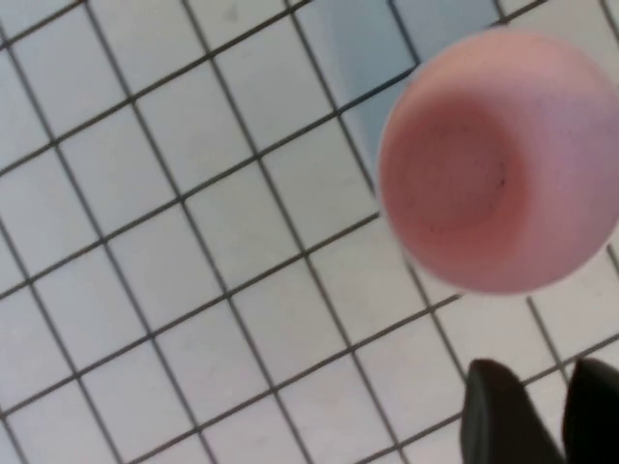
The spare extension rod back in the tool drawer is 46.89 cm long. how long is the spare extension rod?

46.89 cm

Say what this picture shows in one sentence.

A pink cup seen from above on a white tiled surface, with dark gripper fingers at the lower right.

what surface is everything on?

White square tiles with dark grout

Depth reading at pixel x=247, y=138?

approx. 11 in

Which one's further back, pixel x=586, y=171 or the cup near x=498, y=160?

the cup near x=498, y=160

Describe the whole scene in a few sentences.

A pink cup-like object sits at the upper right, with its open end facing the camera. Beneath it is a grid of white square tiles with dark grout lines, and a bluish patch shows near the top. Blurry dark gripper fingertips poke in at the bottom right corner.

